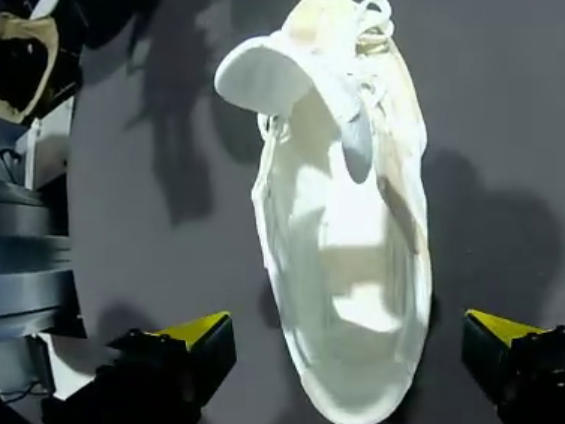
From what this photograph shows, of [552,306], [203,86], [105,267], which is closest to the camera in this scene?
[552,306]

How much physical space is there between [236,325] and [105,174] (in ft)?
0.724

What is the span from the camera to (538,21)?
19.1 centimetres

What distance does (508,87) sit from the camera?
0.203 metres

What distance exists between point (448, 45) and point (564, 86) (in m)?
0.118

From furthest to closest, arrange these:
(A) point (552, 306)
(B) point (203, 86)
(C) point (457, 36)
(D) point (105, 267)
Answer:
1. (D) point (105, 267)
2. (B) point (203, 86)
3. (C) point (457, 36)
4. (A) point (552, 306)

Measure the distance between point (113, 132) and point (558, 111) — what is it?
454 mm

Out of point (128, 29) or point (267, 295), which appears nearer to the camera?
point (267, 295)

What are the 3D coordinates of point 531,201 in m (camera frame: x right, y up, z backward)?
(0.193, 0.007, -0.194)

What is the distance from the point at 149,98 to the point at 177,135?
0.068 m

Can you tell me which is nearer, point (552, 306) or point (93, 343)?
point (552, 306)

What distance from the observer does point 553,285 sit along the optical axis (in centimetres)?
18.2

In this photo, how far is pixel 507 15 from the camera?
0.203 metres

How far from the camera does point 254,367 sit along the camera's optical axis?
0.840 feet

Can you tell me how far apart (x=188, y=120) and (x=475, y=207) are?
0.873 ft

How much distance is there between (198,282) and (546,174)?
0.313 metres

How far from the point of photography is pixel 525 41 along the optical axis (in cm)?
19.7

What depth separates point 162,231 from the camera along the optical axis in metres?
0.291

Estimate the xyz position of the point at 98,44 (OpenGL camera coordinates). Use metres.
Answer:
(-0.283, 0.233, -0.359)

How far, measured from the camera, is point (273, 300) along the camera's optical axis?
0.254 m

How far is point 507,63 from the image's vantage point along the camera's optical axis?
0.203 m

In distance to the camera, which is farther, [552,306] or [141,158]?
[141,158]

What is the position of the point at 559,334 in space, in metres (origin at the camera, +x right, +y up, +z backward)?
(0.069, -0.033, -0.054)
